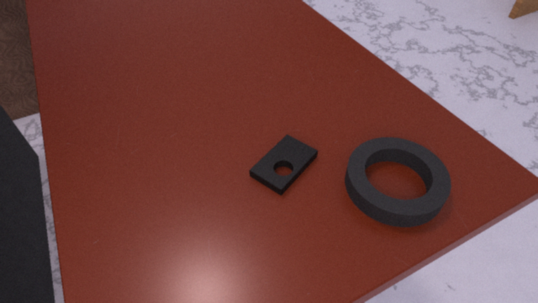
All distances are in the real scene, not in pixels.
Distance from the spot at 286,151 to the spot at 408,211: 6.3 inches
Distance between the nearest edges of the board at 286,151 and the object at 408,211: 1.6 inches
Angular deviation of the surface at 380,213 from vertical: 1 degree
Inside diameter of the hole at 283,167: 1.0 inches
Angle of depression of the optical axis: 47 degrees
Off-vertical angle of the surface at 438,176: 90 degrees
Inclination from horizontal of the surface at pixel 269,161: 1 degree
